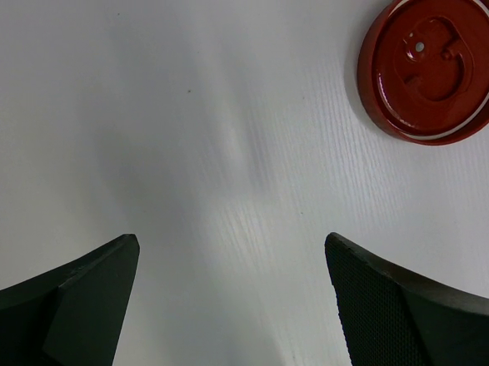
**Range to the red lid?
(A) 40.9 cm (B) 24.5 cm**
(B) 24.5 cm

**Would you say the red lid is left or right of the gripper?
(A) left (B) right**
(B) right

